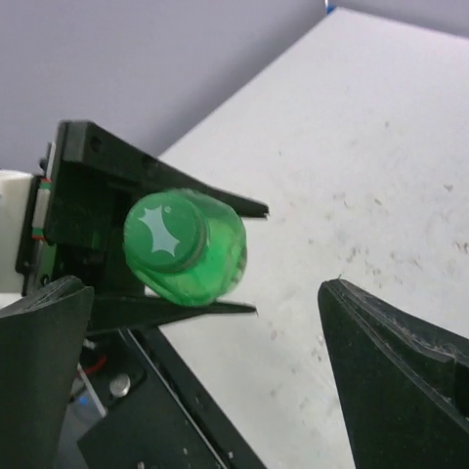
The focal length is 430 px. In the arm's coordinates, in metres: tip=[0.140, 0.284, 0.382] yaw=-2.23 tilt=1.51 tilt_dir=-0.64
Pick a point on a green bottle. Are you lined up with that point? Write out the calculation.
Green bottle: pixel (185, 234)
Going straight down, the gripper lands at: (338, 454)
Gap right in the image ~ -0.014 m
Gap up in the image ~ 0.036 m
Image right, in the arm's axes = (cos(yaw), sin(yaw)) = (cos(-2.23), sin(-2.23)) = (-0.612, -0.790)
Image up, in the arm's axes = (-sin(yaw), cos(yaw)) = (0.790, -0.612)
Move = gap right * image right + gap up * image up = -0.014 * (-0.612, -0.790) + 0.036 * (0.790, -0.612) = (0.037, -0.011) m
New position = tip + move = (0.140, 0.284) + (0.037, -0.011) = (0.177, 0.273) m
Length of the move = sqrt(0.037**2 + (-0.011)**2) = 0.039 m
Lined up (within 0.02 m)? 0.039 >= 0.02, so no
